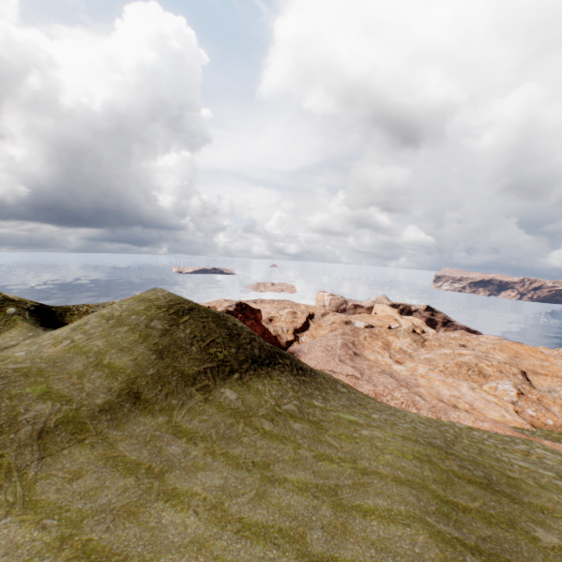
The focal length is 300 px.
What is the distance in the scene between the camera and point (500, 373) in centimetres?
3782

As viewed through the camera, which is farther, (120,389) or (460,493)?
(120,389)

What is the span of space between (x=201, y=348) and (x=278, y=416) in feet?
23.6

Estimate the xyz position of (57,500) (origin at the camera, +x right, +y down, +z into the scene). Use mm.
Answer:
(-7326, 7258, 9744)

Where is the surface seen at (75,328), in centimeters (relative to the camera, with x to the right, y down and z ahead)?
(-1478, 356, 2146)

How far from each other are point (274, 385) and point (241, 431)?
20.4ft

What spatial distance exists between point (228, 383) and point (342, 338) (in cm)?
3339

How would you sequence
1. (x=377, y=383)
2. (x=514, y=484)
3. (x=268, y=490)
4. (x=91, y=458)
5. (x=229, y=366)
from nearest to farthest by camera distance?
(x=268, y=490), (x=91, y=458), (x=514, y=484), (x=229, y=366), (x=377, y=383)

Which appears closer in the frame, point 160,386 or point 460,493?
point 460,493

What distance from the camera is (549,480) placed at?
53.3 ft

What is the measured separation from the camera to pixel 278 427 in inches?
658

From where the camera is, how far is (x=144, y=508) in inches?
385

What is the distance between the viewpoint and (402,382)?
1341 inches

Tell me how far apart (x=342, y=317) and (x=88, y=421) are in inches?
2213

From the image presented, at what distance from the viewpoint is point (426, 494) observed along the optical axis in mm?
11727

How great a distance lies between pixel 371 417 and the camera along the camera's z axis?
71.8ft

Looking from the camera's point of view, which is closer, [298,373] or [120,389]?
[120,389]

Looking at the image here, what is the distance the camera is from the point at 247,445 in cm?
1444

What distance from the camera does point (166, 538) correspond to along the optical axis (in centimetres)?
864

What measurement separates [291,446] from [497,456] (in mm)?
14236

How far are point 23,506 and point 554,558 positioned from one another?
55.8ft

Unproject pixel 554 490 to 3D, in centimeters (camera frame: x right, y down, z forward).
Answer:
(1367, 1053, 1502)

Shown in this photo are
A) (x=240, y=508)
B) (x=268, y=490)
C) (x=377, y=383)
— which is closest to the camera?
(x=240, y=508)
